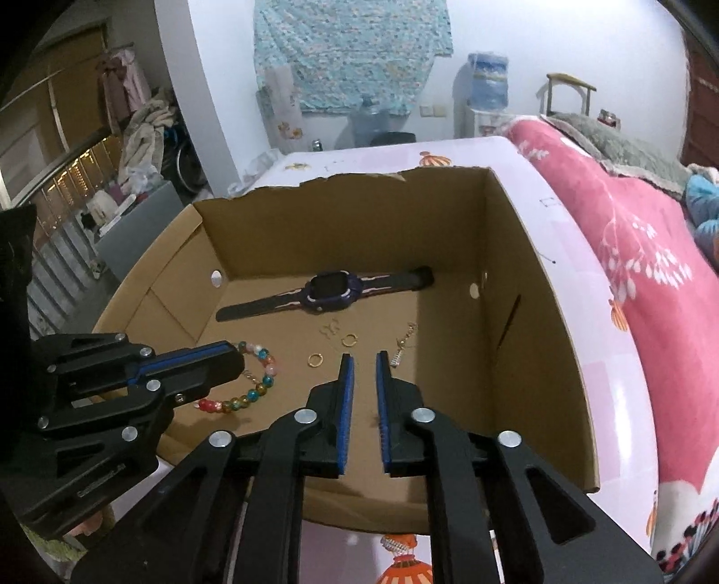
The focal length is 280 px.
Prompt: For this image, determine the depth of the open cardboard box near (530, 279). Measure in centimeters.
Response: Depth: 12 centimeters.

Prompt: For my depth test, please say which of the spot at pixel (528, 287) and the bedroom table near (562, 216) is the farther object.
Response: The bedroom table near (562, 216) is farther.

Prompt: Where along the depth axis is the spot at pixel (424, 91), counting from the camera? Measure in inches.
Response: 55 inches.

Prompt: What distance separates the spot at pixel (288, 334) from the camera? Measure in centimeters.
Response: Roughly 24 centimeters.

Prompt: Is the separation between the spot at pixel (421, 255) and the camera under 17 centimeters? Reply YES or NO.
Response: NO.

